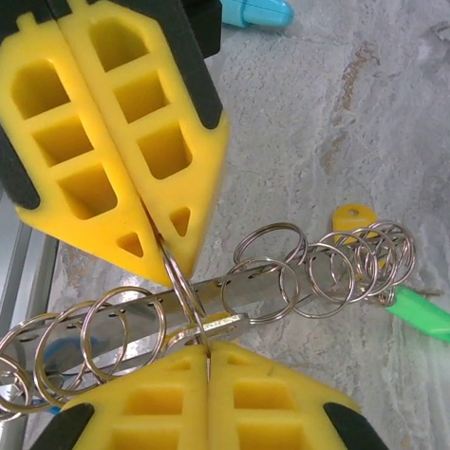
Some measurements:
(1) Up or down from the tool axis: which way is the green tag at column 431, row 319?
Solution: Down.
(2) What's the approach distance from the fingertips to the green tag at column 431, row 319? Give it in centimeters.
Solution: Approximately 5.0 centimeters.
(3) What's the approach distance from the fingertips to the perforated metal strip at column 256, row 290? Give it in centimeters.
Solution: Approximately 3.6 centimeters.
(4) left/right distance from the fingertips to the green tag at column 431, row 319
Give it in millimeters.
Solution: 92 millimeters to the right.
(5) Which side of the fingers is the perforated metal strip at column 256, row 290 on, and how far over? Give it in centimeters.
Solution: 1.7 centimeters to the right.
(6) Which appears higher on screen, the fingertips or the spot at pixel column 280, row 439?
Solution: The fingertips.
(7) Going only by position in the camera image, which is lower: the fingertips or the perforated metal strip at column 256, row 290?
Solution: The fingertips.
